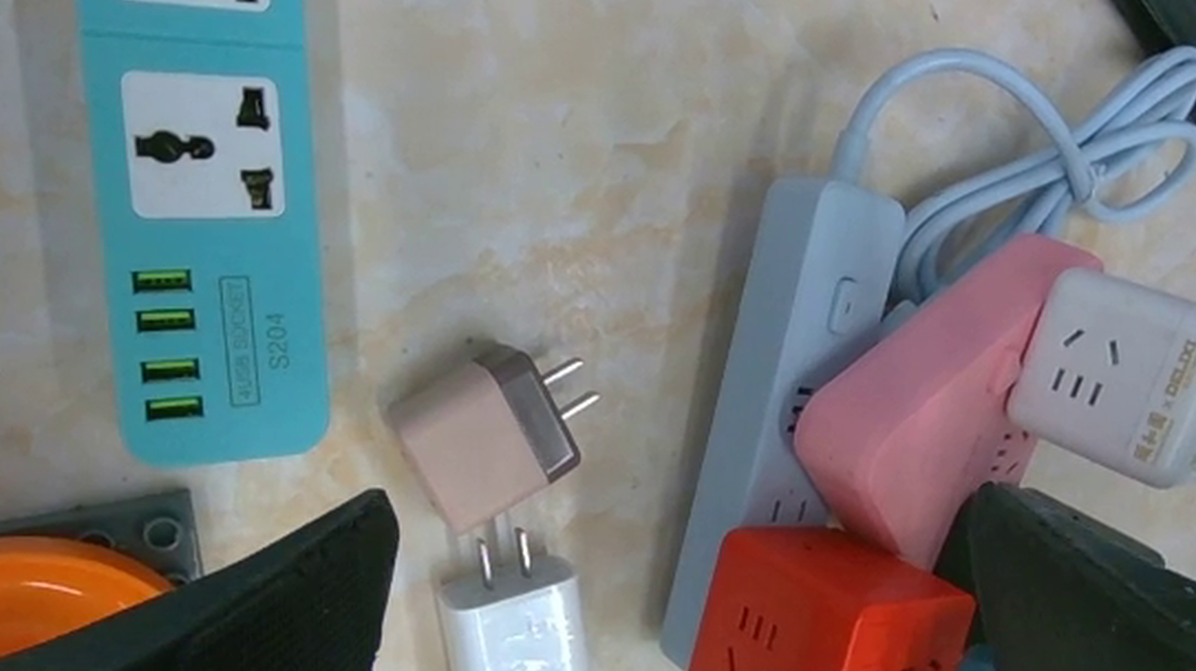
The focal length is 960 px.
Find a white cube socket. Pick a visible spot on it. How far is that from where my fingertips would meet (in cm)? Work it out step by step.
Where the fingertips would meet: pixel (688, 508), depth ≈ 14.9 cm
White cube socket: pixel (1139, 374), depth ≈ 29.5 cm
Ahead = object depth - fingertip depth = 29.5 - 14.9 = 14.6 cm
Right of the fingertips ≈ 14.0 cm
Down from the fingertips ≈ -2.2 cm
Total distance = sqrt(ahead^2 + right^2 + down^2) = sqrt(14.6^2 + 14.0^2 + (-2.2)^2) = 20.3 cm
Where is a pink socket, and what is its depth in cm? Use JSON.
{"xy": [916, 418], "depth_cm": 28.9}
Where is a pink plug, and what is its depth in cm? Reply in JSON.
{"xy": [484, 433], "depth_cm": 27.6}
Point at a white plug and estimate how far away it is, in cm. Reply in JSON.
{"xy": [517, 632], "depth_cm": 29.1}
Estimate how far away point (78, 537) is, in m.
0.24
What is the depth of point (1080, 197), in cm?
37.4
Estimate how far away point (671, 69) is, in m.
0.32
